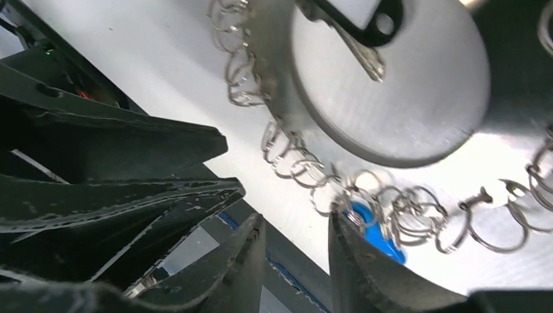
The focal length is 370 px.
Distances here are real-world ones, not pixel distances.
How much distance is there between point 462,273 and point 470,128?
82mm

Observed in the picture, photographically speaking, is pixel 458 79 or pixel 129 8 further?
pixel 129 8

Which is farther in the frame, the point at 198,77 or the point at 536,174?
the point at 198,77

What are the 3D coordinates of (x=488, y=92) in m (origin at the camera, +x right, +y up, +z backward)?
(0.071, 0.021, -0.120)

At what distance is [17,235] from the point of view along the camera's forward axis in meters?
0.132

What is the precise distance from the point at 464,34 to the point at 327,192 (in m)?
0.118

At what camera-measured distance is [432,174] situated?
0.505ft

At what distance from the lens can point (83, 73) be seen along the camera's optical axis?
37.1 centimetres

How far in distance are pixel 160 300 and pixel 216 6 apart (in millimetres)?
162

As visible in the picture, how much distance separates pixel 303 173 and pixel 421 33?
111 millimetres

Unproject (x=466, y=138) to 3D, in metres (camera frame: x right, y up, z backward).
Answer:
(0.071, 0.007, -0.135)

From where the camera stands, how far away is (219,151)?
0.205 metres

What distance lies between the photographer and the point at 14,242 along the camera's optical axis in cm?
13.1

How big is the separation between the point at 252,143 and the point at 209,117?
42mm

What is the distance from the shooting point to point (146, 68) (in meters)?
0.285

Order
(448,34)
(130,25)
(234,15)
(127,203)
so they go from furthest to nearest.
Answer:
(130,25)
(234,15)
(127,203)
(448,34)

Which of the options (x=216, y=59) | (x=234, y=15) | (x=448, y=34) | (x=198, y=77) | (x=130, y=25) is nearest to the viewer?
(x=448, y=34)

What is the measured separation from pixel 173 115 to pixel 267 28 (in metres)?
0.149

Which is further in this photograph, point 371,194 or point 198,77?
point 198,77

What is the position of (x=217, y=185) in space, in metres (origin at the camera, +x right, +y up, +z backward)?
(-0.027, -0.013, -0.172)

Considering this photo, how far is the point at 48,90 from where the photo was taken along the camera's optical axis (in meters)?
0.162

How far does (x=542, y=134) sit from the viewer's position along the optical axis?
0.115 meters

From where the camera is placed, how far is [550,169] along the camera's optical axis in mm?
120
